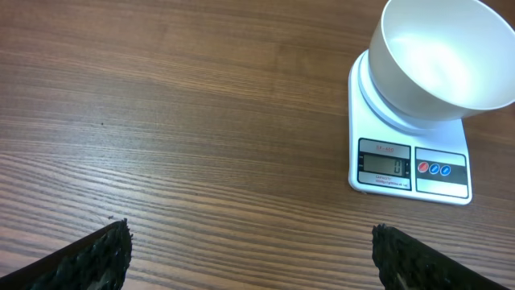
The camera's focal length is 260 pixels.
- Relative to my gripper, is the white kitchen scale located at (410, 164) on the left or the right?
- right
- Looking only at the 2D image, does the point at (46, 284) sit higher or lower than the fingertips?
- lower
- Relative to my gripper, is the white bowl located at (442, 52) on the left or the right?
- right
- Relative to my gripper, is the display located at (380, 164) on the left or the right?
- right
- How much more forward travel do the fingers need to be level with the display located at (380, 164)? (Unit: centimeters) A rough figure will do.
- roughly 20cm
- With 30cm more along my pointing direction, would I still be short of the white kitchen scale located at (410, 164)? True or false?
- false
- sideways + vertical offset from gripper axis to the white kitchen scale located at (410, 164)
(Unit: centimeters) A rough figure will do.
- right 18cm, then down 9cm
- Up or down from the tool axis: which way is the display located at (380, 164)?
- down
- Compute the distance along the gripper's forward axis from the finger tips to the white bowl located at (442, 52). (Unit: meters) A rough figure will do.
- roughly 0.30m
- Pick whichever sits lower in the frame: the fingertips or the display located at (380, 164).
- the fingertips
